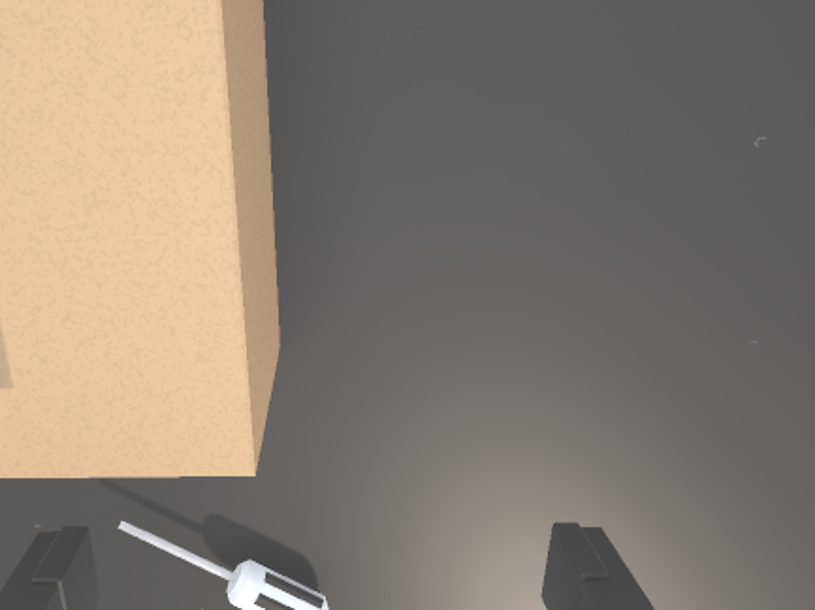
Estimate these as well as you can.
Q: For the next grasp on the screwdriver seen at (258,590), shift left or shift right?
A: left
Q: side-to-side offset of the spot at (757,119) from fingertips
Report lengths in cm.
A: 14.3cm to the right
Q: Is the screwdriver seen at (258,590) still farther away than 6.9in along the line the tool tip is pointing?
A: no
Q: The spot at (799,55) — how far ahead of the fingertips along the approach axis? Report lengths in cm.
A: 10.1cm
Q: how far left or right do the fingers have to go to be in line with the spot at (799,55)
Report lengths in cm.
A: 15.1cm to the right
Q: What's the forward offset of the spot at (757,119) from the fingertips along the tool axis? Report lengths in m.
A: 0.101m
